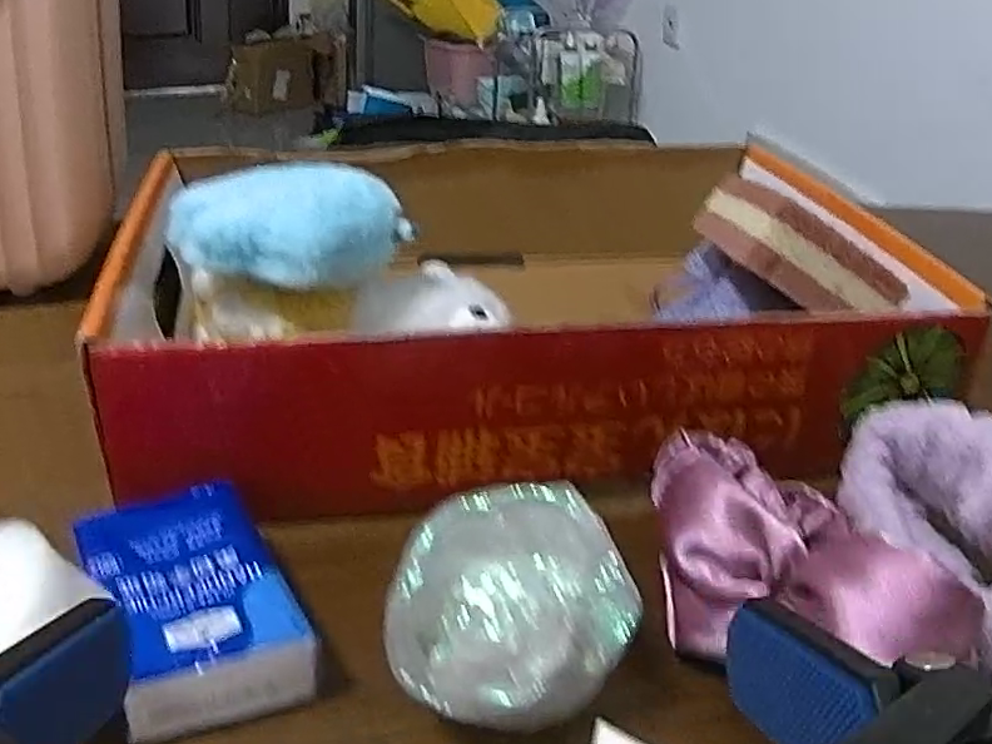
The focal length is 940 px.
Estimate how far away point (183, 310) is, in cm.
38.6
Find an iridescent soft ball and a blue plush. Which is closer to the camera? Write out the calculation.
Iridescent soft ball: pixel (511, 605), depth: about 20.9 cm
Blue plush: pixel (281, 216), depth: about 31.0 cm
Depths: 20.9 < 31.0
Closer to the camera: iridescent soft ball
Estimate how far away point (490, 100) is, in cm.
241.2
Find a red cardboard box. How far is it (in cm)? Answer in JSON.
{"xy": [563, 402], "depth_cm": 29.9}
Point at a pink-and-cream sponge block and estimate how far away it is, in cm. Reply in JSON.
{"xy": [799, 246], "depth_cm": 33.7}
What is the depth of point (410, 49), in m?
2.90
